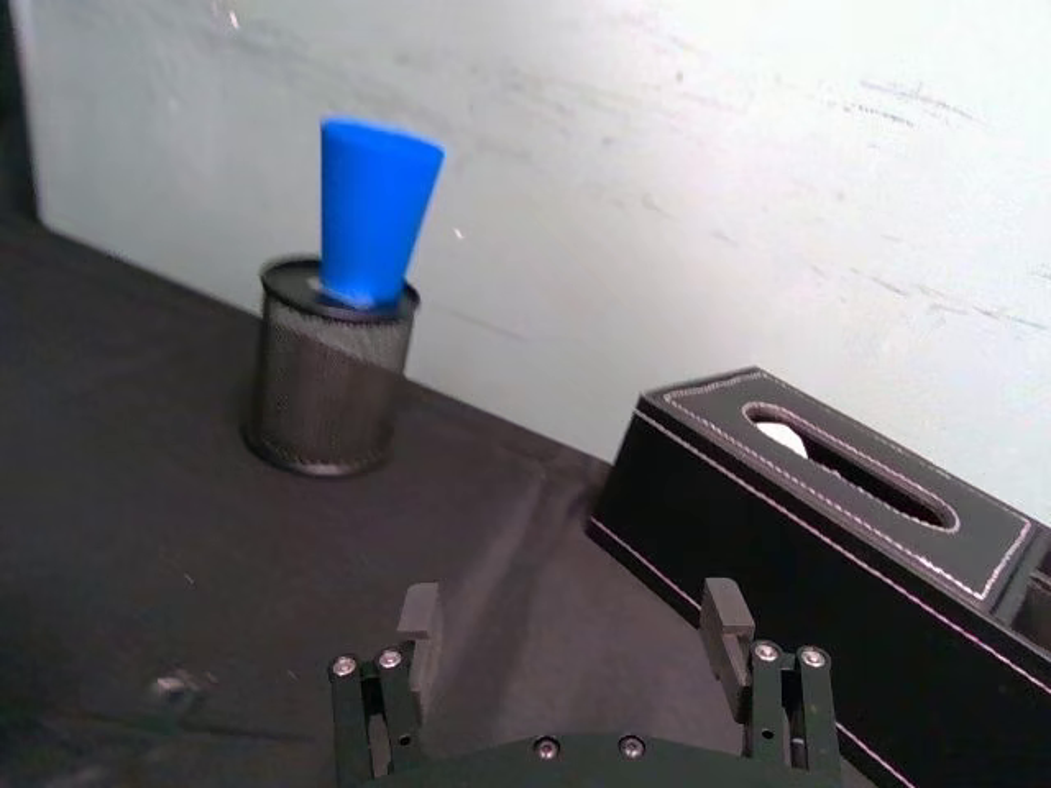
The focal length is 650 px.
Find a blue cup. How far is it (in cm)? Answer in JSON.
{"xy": [378, 171], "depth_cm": 30.8}
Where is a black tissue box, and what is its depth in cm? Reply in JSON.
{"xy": [862, 554], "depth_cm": 26.2}
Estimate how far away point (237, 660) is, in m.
0.246
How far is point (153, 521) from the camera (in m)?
0.296
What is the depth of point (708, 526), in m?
0.313
